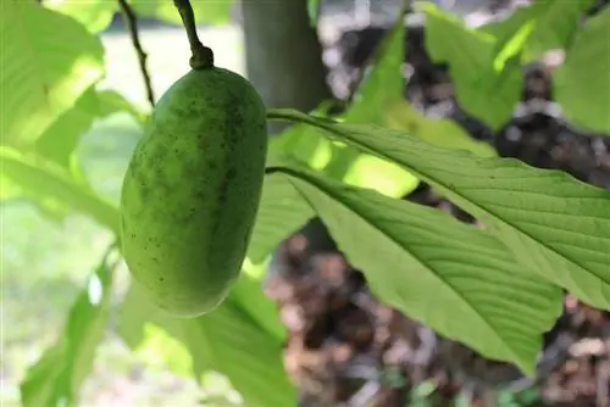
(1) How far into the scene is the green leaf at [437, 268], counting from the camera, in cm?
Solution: 75.4 cm
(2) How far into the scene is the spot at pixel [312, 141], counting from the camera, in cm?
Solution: 86.2 cm
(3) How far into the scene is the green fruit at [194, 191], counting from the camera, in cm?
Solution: 57.0 cm
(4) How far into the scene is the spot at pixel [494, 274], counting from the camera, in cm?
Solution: 74.6 cm
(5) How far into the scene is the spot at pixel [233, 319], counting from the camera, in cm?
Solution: 82.8 cm
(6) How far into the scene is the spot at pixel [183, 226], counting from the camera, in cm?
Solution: 57.1 cm
